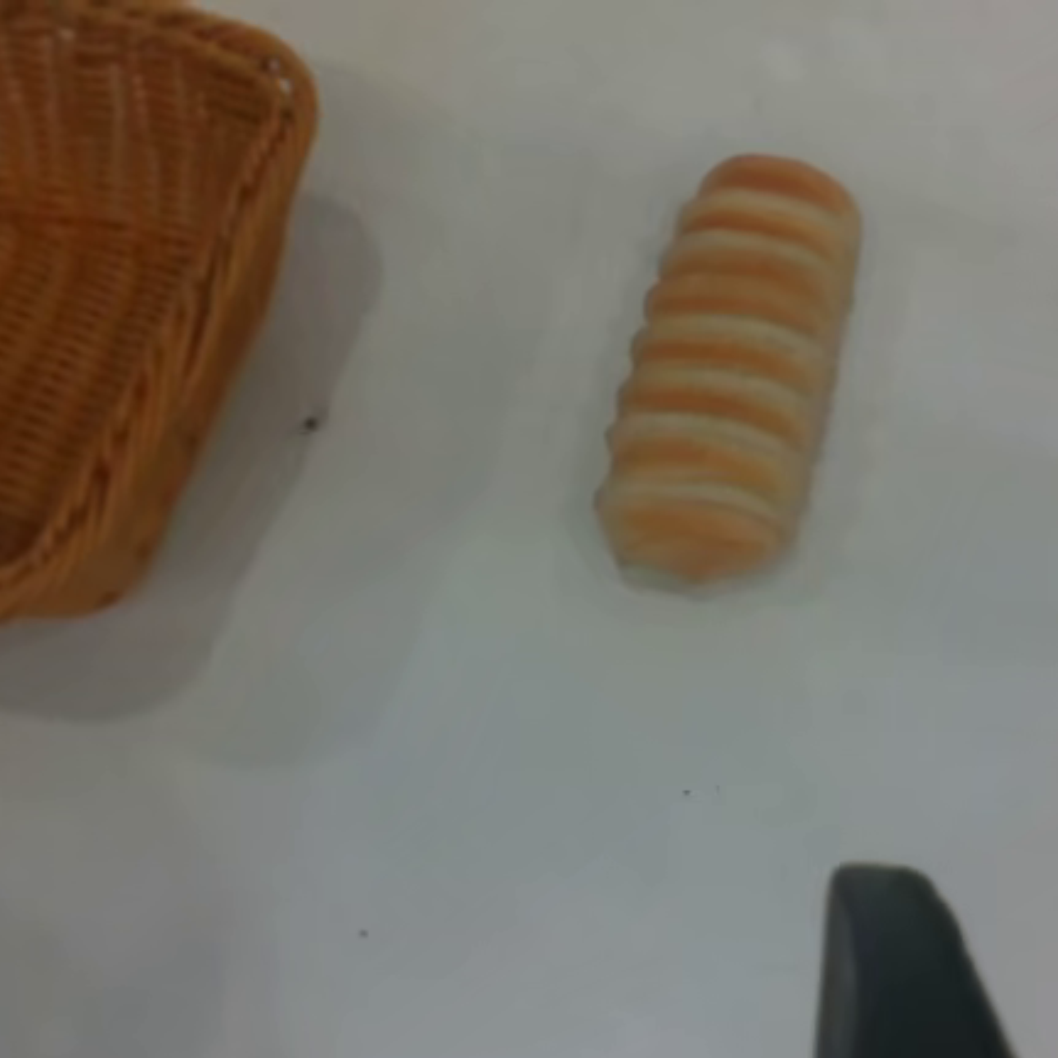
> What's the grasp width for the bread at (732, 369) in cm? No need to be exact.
6 cm
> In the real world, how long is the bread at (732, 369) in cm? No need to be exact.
14 cm
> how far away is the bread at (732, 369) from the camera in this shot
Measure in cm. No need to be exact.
45 cm
